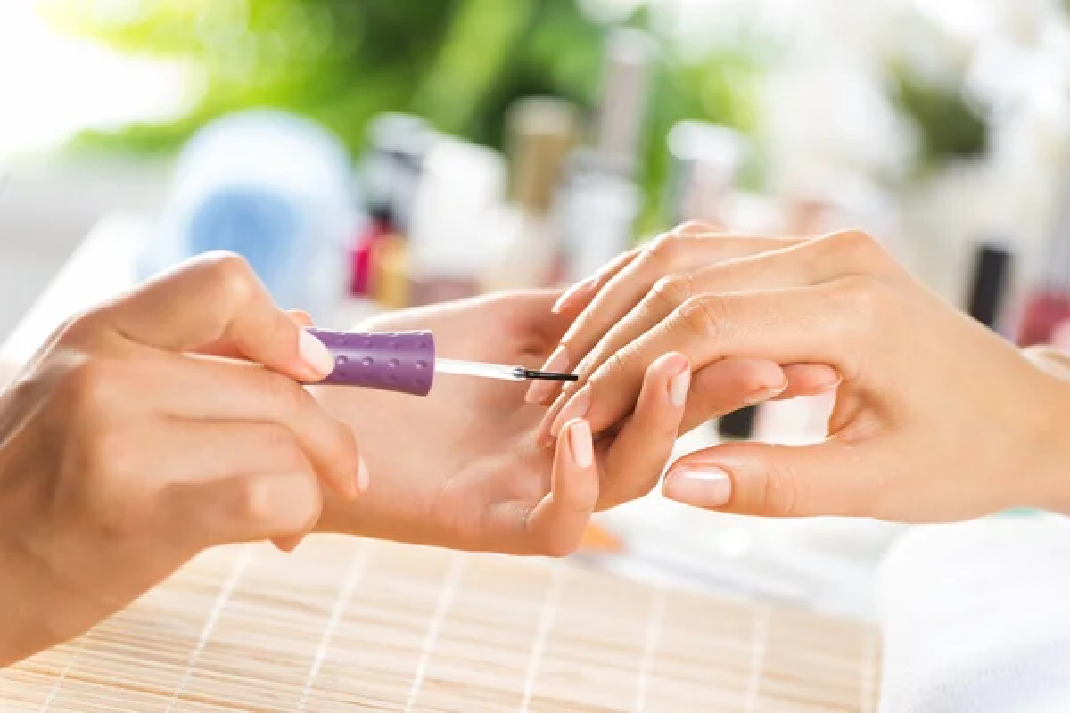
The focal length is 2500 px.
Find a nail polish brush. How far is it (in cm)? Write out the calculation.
Position in the image: (409, 360)
Endpoints: (309, 332), (576, 378)
Apparent size = sqrt((576 - 309)**2 + (378 - 332)**2) = 271 px
Real size ~ 6.0 cm
Distance from the camera = focal length * real size / apparent size = 2500 * 6.0 / 271 = 55.4 cm
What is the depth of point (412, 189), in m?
0.954
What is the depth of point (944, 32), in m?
0.986
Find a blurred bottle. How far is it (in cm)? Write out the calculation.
Position in the image: (609, 161)
Endpoints: (582, 278), (637, 31)
Apparent size = sqrt((637 - 582)**2 + (278 - 31)**2) = 253 px
Real size ~ 9.6 cm
Distance from the camera = focal length * real size / apparent size = 2500 * 9.6 / 253 = 94.9 cm
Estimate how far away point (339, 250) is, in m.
0.961
